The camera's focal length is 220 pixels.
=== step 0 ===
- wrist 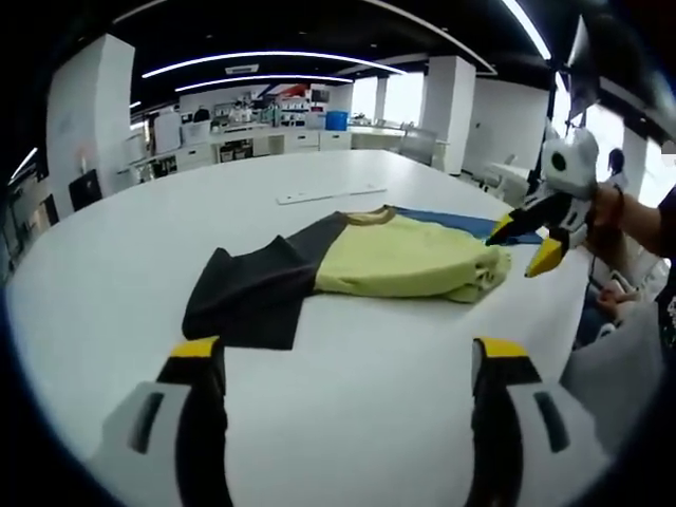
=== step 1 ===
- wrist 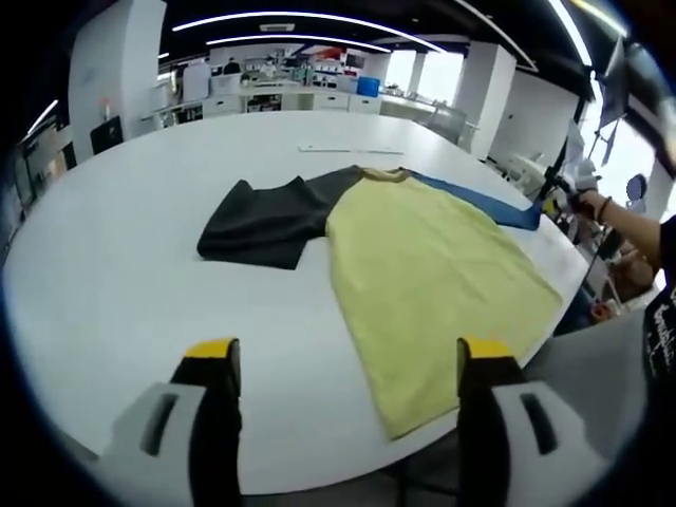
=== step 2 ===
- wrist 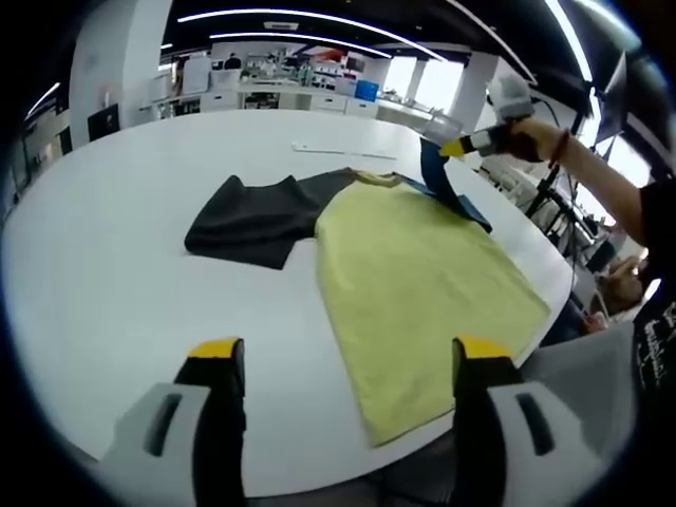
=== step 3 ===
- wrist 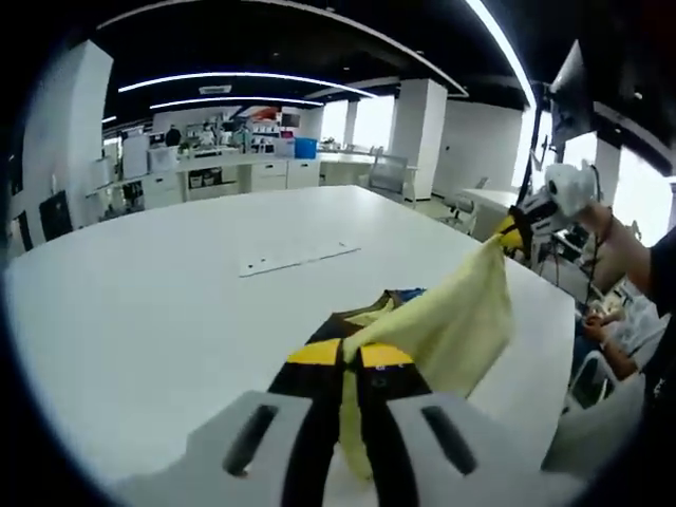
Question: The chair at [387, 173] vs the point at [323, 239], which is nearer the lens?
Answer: The point at [323, 239].

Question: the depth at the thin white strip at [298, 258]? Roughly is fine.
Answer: 48 centimeters.

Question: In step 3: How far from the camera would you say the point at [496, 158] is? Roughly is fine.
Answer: 346 centimeters.

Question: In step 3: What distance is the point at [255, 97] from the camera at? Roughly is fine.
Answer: 471 centimeters.

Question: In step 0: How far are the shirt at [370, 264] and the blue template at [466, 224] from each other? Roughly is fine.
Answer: 28 centimeters.

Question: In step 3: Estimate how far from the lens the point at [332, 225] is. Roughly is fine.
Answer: 66 centimeters.

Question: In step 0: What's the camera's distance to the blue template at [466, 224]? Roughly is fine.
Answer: 45 centimeters.

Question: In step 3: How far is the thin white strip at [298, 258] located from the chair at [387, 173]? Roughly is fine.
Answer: 261 centimeters.

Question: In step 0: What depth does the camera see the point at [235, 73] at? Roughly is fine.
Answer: 377 centimeters.

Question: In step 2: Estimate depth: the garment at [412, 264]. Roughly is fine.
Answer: 28 centimeters.

